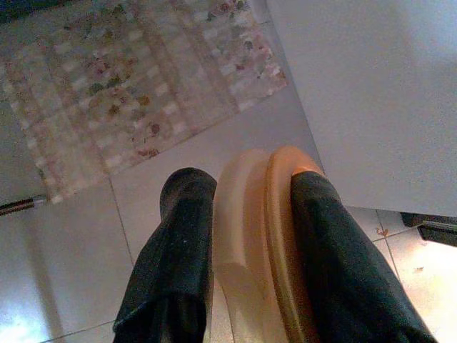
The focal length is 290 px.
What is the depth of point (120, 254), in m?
0.649
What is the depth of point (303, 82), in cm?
61.2
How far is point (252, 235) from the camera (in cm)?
6.9
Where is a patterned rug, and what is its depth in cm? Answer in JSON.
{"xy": [129, 80], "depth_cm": 67.7}
